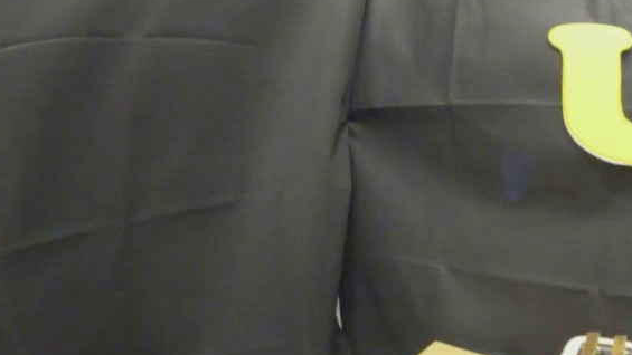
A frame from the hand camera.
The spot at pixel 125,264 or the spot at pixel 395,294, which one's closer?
The spot at pixel 125,264
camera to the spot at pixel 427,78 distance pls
31.2 in
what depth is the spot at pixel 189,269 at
28.3 in
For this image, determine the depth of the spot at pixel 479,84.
27.1 in
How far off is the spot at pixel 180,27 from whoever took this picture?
26.7 in
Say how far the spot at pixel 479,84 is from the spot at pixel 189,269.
30.0 in
